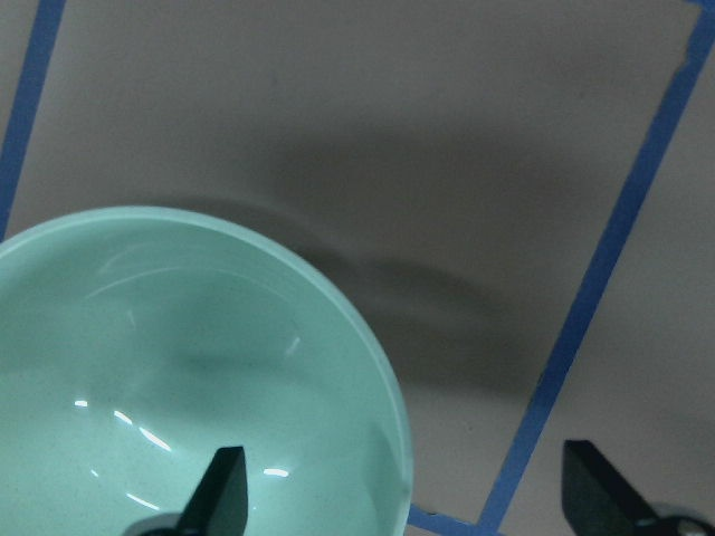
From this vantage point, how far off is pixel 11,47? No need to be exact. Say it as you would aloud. Nineteen centimetres.
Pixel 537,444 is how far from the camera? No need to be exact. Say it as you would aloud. Twenty-one centimetres.
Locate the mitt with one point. Not in the image.
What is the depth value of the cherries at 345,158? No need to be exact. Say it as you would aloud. Cherries not visible.
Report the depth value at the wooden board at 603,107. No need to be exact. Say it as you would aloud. No wooden board visible.
